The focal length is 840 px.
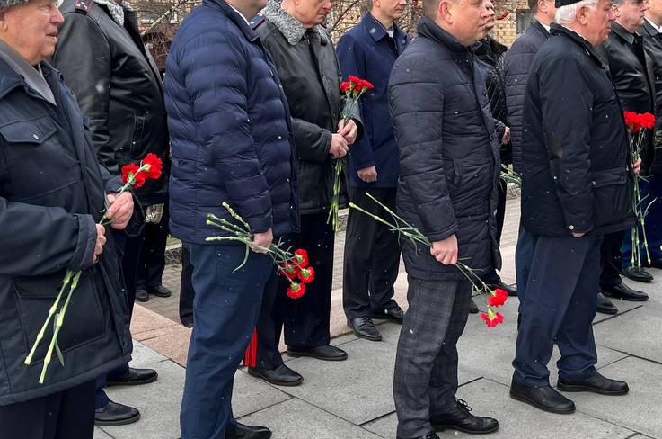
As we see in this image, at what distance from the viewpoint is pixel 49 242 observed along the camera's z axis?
2273 mm

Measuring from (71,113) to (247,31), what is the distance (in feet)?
3.52

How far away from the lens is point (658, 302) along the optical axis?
5.98 metres

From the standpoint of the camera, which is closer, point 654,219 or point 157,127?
point 157,127

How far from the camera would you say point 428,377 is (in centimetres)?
366

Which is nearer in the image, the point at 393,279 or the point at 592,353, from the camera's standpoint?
the point at 592,353

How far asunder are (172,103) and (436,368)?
166 cm

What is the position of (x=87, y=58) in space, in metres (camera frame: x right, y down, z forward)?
(-1.15, -0.77, 3.99)

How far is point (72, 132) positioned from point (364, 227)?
10.3ft

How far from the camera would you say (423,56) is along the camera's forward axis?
348 cm

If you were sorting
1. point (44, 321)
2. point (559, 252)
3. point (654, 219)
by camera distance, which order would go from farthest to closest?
point (654, 219) → point (559, 252) → point (44, 321)

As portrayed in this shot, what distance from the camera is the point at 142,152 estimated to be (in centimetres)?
433

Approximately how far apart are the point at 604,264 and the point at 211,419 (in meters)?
3.59

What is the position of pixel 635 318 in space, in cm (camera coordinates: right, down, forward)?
(205, 66, 568)

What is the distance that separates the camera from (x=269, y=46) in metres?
4.67

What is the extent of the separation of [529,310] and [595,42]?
4.47 feet

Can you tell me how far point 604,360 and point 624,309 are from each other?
3.52 ft

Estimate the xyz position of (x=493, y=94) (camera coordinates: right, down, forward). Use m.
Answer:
(1.15, -0.89, 5.90)

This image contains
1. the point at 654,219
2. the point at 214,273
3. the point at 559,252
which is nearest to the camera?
the point at 214,273

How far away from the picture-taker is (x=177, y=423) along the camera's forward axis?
4143mm

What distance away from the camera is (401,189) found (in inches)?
144

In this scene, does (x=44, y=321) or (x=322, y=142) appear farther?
(x=322, y=142)

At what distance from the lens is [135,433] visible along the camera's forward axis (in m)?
4.06
